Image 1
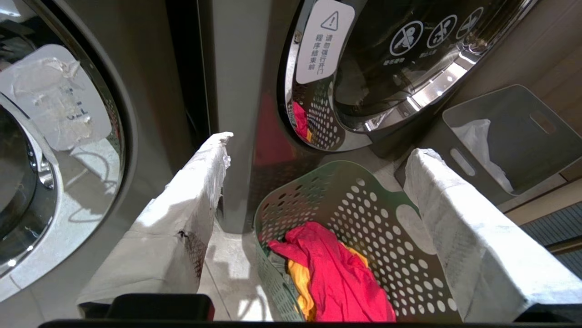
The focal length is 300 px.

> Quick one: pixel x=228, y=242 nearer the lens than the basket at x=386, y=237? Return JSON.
{"value": false}
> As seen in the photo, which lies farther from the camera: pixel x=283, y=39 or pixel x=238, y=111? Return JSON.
{"value": "pixel x=238, y=111"}
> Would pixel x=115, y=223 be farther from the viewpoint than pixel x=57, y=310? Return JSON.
{"value": false}
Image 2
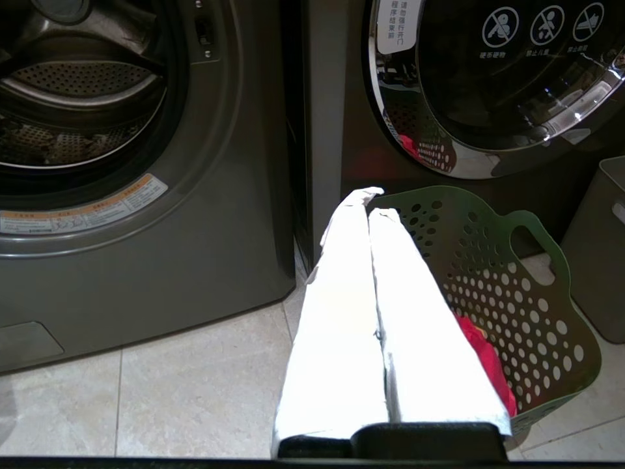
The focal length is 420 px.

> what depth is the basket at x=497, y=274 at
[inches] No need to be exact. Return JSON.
{"value_in": 27}
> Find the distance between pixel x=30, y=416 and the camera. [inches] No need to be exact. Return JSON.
{"value_in": 30}
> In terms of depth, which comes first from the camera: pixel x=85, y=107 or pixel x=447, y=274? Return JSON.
{"value": "pixel x=447, y=274"}
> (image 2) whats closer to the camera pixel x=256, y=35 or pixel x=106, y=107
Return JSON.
{"value": "pixel x=256, y=35"}
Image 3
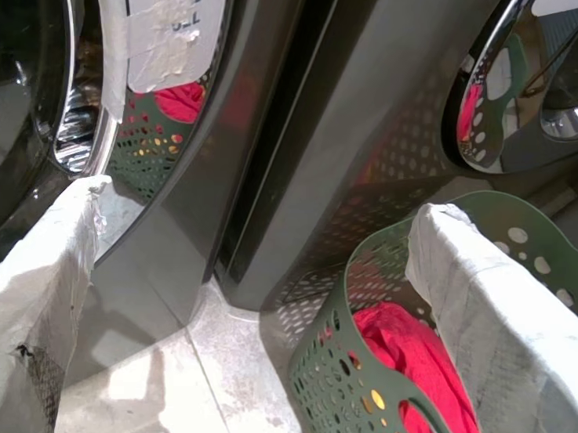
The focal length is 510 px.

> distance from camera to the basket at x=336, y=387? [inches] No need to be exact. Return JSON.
{"value_in": 22}
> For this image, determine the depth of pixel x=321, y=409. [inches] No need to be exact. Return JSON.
{"value_in": 25}
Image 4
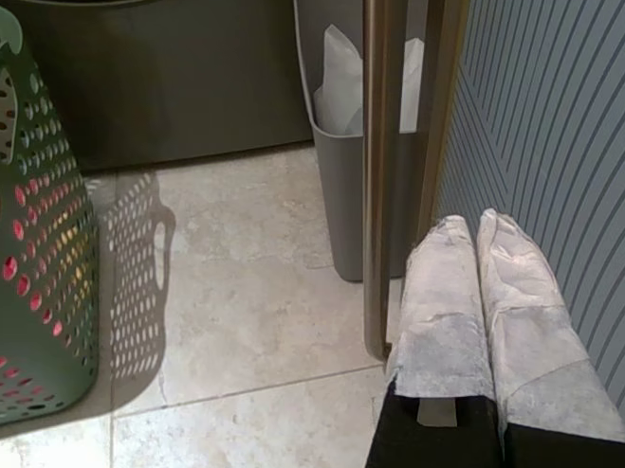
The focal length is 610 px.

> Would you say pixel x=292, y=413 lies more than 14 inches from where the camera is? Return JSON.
{"value": true}
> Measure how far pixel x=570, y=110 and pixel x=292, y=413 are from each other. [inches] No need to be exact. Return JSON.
{"value_in": 22}
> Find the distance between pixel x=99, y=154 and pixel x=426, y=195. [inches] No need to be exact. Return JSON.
{"value_in": 24}
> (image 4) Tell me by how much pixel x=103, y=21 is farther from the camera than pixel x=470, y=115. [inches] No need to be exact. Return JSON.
{"value_in": 14}
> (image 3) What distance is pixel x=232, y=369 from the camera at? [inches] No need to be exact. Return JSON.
{"value_in": 28}
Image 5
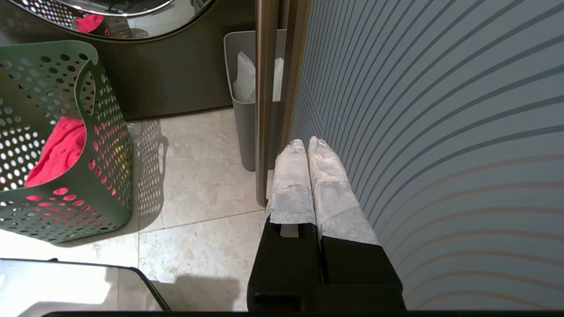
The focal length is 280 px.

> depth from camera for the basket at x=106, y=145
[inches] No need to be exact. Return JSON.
{"value_in": 24}
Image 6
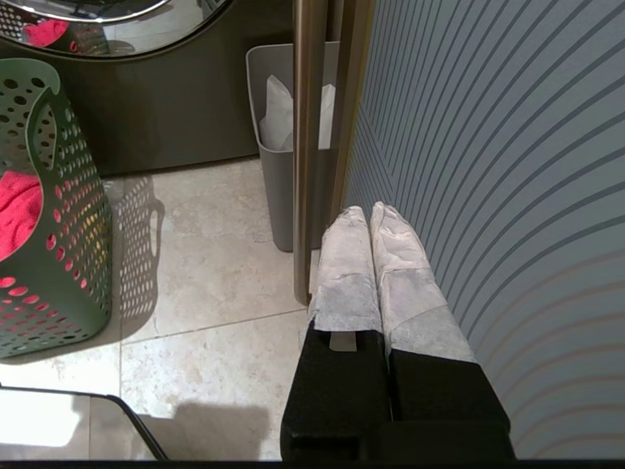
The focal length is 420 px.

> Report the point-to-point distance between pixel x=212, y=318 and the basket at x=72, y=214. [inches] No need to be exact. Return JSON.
{"value_in": 11}
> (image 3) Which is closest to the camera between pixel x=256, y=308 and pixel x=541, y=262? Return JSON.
{"value": "pixel x=541, y=262"}
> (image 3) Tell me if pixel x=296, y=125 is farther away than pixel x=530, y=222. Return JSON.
{"value": false}
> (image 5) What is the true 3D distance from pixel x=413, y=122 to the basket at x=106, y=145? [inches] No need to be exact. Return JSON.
{"value_in": 24}
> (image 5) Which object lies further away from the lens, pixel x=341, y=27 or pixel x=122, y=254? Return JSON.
{"value": "pixel x=122, y=254"}
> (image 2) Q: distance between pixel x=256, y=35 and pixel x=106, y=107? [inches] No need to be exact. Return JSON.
{"value_in": 25}
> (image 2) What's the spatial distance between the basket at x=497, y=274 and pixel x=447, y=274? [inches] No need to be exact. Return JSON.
{"value_in": 6}
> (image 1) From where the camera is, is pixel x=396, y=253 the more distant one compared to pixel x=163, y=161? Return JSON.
{"value": true}
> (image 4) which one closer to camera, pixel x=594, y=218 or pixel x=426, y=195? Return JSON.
{"value": "pixel x=594, y=218"}
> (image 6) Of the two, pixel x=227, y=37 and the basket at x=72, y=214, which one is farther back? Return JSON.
{"value": "pixel x=227, y=37"}
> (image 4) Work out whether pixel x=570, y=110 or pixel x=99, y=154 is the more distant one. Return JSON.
{"value": "pixel x=99, y=154"}
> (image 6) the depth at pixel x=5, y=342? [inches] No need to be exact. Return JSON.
{"value_in": 26}
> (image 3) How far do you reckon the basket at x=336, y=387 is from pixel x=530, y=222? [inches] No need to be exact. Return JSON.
{"value_in": 11}
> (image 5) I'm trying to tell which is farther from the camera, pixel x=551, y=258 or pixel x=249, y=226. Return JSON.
{"value": "pixel x=249, y=226"}
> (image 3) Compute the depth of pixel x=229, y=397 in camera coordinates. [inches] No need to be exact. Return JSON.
{"value_in": 27}
